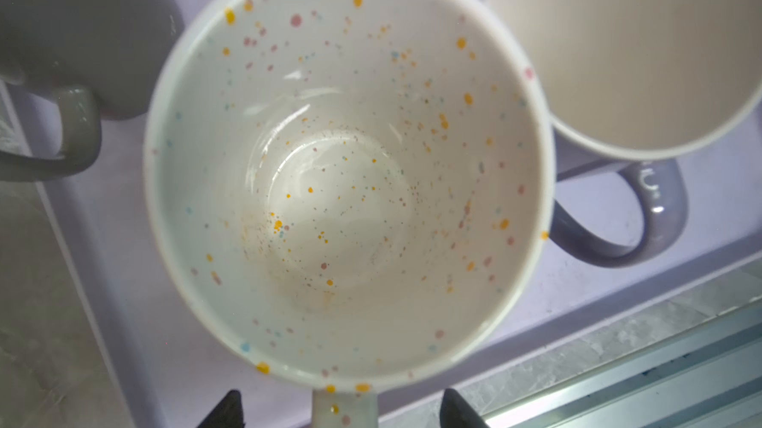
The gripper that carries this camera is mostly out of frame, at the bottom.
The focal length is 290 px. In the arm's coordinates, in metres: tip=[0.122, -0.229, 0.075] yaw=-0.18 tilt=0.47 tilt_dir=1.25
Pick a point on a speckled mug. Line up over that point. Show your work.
Speckled mug: at (341, 191)
Where the gripper would land: (340, 409)
Offset right in the image ≈ 0.004 m
Offset up in the image ≈ 0.074 m
Image right, in the arm's axes = (cos(yaw), sin(yaw)) = (cos(-0.18), sin(-0.18)) = (0.984, -0.179)
Image up, in the arm's axes = (-sin(yaw), cos(yaw)) = (0.179, 0.984)
Move = offset right × image right + offset up × image up = 0.004 × (0.984, -0.179) + 0.074 × (0.179, 0.984) = (0.017, 0.072) m
Target = tip + move = (0.122, -0.229) + (0.017, 0.072) = (0.139, -0.157) m
Distance to move = √(0.017² + 0.072²) = 0.074 m
Already lined up (within 0.02 m)? 0.074 ≥ 0.02, so no
